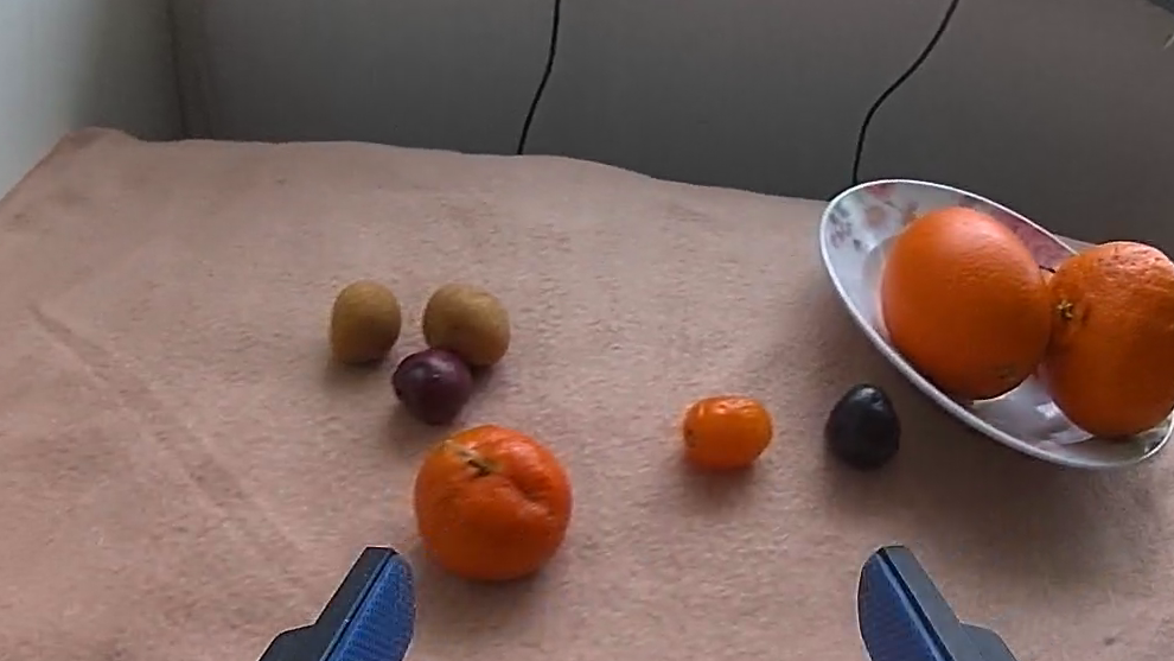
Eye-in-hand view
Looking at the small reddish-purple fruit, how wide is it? 24 millimeters
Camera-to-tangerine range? 173 millimeters
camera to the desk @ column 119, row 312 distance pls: 222 millimeters
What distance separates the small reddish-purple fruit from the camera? 214 millimeters
